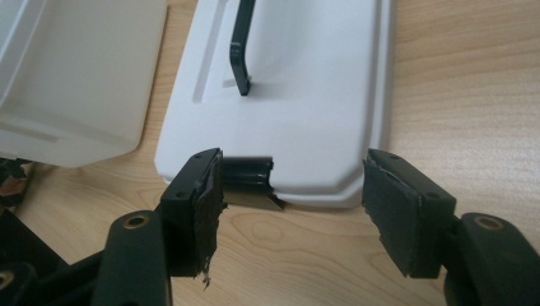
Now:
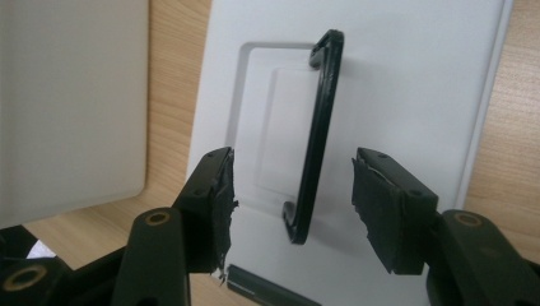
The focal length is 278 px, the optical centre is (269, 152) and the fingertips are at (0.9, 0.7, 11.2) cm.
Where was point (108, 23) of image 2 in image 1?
[132, 12]
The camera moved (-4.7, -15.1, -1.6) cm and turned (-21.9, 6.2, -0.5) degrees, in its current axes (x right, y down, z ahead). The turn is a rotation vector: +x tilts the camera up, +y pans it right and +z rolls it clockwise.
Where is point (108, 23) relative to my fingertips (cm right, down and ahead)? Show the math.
In image 1: (132, 12)
Lens distortion: small
With the camera's turn undone = (132, 12) rotated by (21.9, -6.2, 0.5) degrees = (33, -188)
Parallax in y = -188 - 23 = -211 px
Pixels from centre = -188 - 152 = -340 px
Depth = (focal length * move down - pixels from centre * move ahead) / parallax = (278 * (-15.1) - (-340) * (-1.6)) / (-211) = (-4197.8 - 544) / (-211) = -4741.8 / (-211) = 22.5 cm
Right of the camera: about -13.2 cm
Down from the camera: about -10.6 cm
Offset = (right, down, depth) - fingertips = (-13.2, -10.6, 22.5) - (0.9, 0.7, 11.2) = (-14.1, -11.3, 11.3) cm
Between the fingers? no
